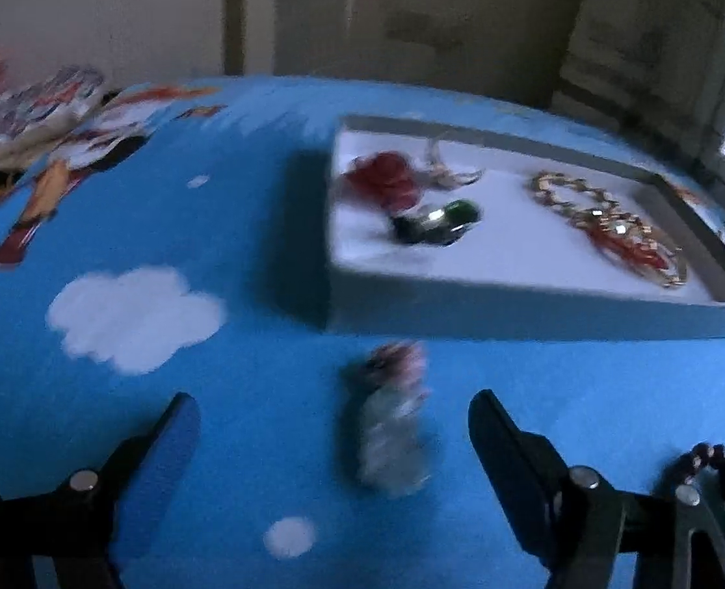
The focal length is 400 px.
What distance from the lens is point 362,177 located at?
0.716ft

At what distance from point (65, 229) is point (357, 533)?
229 mm

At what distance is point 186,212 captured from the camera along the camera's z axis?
21.2 cm

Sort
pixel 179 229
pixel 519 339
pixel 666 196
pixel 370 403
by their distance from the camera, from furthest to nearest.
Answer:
pixel 666 196
pixel 179 229
pixel 519 339
pixel 370 403

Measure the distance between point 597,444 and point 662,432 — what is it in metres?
0.042

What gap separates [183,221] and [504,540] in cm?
21.4

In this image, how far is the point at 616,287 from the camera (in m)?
0.202

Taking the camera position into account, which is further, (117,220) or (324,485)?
(117,220)

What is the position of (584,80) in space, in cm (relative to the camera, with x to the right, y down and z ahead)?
(43.8, -40.9, 61.0)

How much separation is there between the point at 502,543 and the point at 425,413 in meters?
0.054

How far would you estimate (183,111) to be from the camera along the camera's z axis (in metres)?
0.332

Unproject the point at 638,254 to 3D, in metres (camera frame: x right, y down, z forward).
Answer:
(0.177, -0.025, 0.212)

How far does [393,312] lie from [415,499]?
68mm

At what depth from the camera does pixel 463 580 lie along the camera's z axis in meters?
0.094

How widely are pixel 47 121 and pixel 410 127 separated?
0.627 meters

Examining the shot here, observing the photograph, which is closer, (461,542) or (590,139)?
(461,542)

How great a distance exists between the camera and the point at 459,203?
0.749ft

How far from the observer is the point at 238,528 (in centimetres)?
9.9

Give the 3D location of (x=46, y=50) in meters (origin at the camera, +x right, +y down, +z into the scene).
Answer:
(-0.841, -0.669, 0.675)

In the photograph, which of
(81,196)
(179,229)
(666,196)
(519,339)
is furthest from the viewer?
(666,196)

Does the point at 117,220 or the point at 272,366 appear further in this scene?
the point at 117,220

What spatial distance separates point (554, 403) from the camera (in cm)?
14.3

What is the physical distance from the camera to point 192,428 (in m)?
0.104
